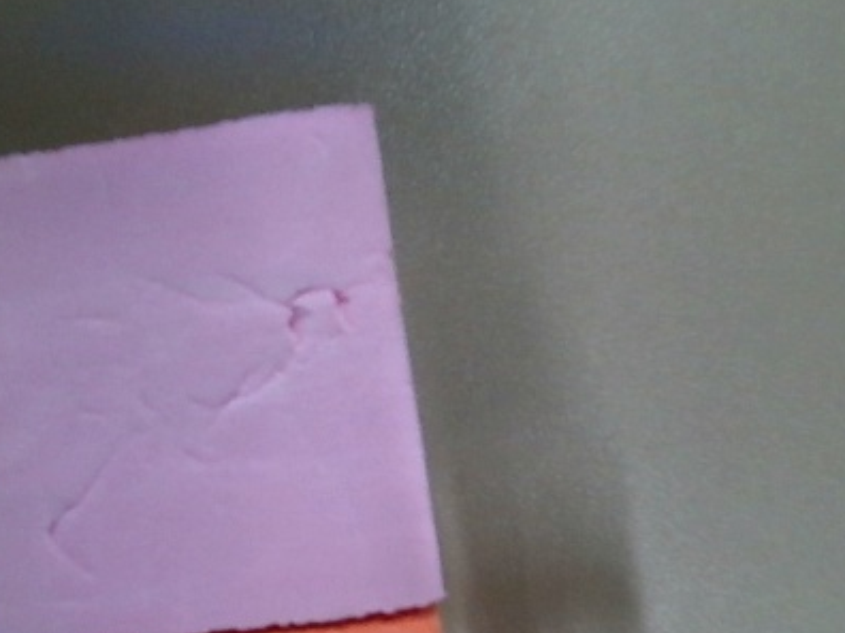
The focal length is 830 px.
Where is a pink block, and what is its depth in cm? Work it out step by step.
Position in the image: (165, 312)
Edge pixels: (141, 139), (213, 630)
Size in pixels = √((213 - 141)² + (630 - 139)²) = 496 px
Real size ≈ 6.1 cm
Depth = focal length × real size / size in pixels = 830 × 6.1 / 496 = 10.2 cm
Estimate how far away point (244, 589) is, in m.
0.101
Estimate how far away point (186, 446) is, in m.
0.101
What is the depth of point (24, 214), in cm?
10.3
